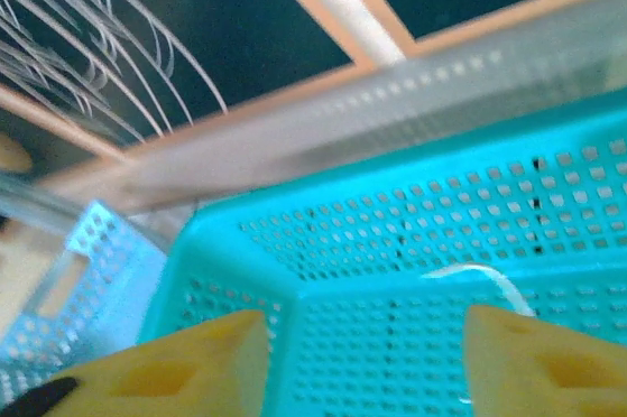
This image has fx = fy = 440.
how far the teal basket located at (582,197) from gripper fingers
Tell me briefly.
Looks like 6.3 inches.

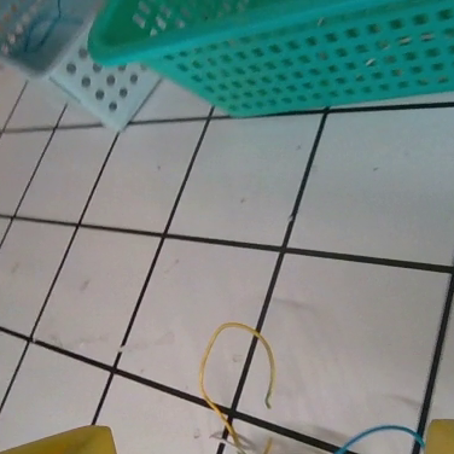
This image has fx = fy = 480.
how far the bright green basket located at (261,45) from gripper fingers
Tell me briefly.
Looks like 8.4 inches.

